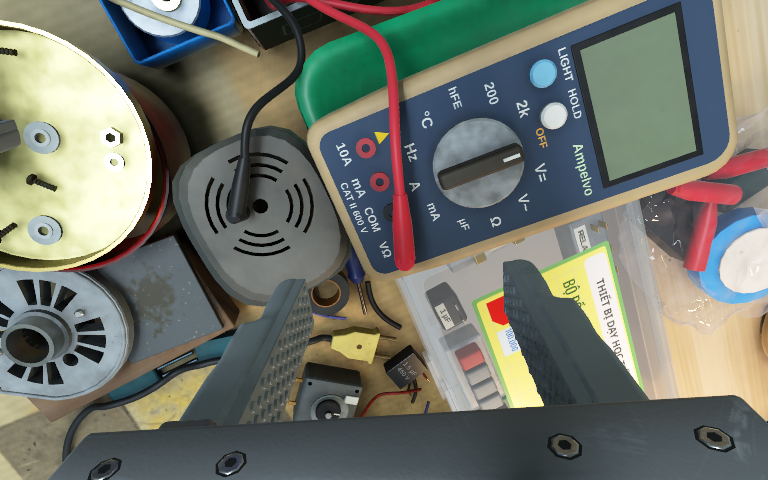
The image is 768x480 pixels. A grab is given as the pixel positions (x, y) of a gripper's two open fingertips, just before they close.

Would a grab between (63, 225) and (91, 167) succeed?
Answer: No

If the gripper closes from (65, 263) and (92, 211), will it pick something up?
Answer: No

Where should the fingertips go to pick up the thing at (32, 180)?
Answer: [[39, 203], [54, 163]]

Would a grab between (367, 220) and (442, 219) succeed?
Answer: Yes

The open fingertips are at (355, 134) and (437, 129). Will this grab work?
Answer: Yes

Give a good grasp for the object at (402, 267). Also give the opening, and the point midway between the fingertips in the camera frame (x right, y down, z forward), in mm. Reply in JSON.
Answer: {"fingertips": [[369, 168], [432, 165]], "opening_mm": 28, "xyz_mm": [7, -32, 194]}

